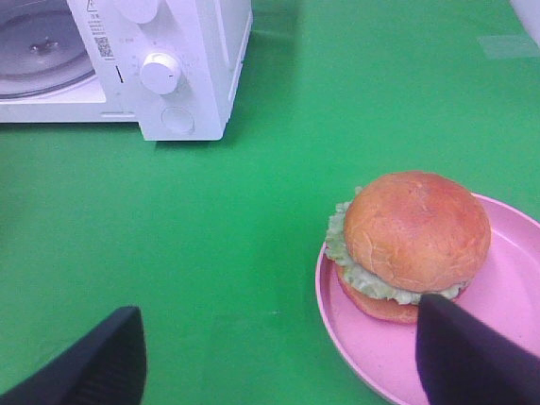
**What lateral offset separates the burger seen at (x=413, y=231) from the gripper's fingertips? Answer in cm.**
For the burger seen at (x=413, y=231): 10cm right.

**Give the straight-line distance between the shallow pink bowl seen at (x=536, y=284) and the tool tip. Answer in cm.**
35cm.

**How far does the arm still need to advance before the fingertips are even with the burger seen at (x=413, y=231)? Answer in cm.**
Something like 20cm.

